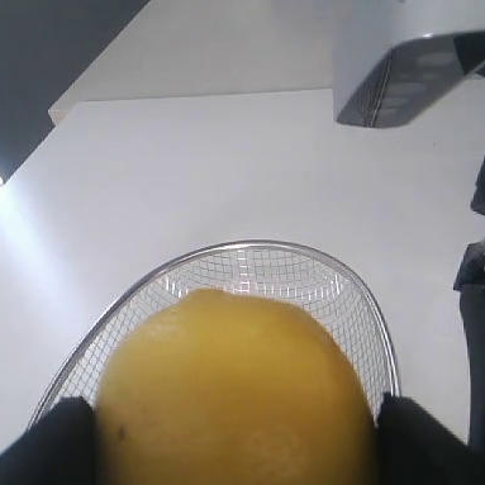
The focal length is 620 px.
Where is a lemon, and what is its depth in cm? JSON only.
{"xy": [237, 474], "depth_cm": 9.7}
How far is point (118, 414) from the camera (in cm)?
10.6
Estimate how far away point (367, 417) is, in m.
0.112
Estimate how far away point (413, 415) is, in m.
0.105
